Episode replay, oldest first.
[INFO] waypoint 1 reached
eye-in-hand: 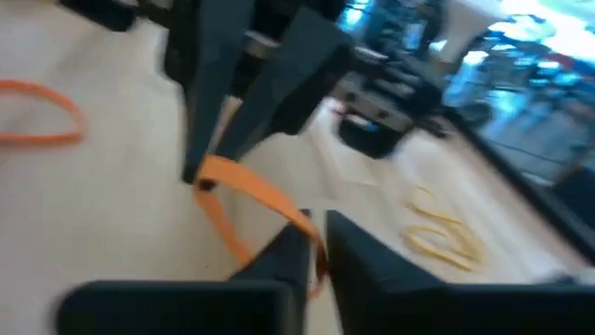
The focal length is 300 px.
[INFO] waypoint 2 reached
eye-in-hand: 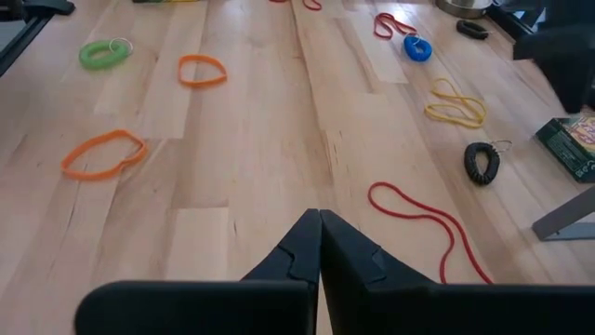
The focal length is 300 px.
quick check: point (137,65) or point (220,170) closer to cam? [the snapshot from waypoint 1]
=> Point (220,170).
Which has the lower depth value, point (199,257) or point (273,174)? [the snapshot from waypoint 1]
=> Point (199,257).
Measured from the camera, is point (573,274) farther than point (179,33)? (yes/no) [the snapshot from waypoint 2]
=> No.
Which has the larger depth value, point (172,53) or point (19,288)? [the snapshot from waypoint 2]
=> Point (172,53).
